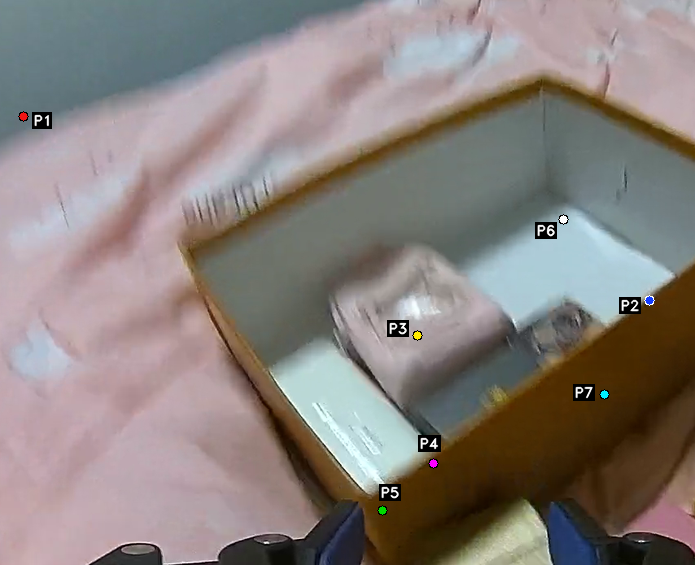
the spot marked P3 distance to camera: 370 mm.
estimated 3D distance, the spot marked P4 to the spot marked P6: 318 mm.
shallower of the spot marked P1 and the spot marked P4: The spot marked P4.
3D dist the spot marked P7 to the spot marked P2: 53 mm.
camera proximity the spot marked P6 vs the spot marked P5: The spot marked P5.
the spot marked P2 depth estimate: 246 mm.
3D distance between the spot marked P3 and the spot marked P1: 1862 mm.
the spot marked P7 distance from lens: 268 mm.
